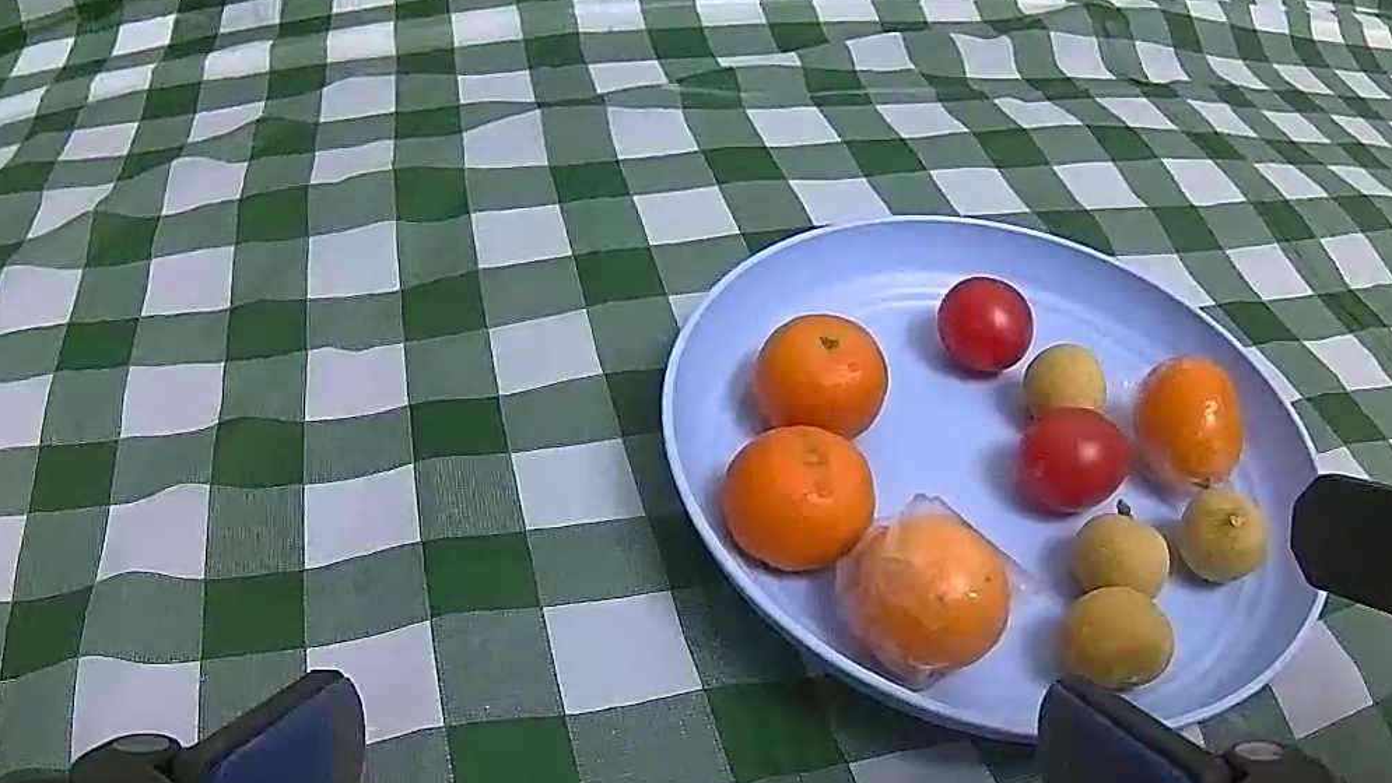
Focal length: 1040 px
Is the orange seen at (793, 491) more than 6 centimetres wide?
nope
In the wrist camera's frame, what's the left/right, up/down and forward/back translation from the orange seen at (793, 491) to the red fruit seen at (981, 315)? Give it in centimeters.
6.4 centimetres to the right; 5.1 centimetres up; 6.3 centimetres forward
Does the light blue plate seen at (949, 428) need to be pushed right or left to be horizontally centred in the photo?
left
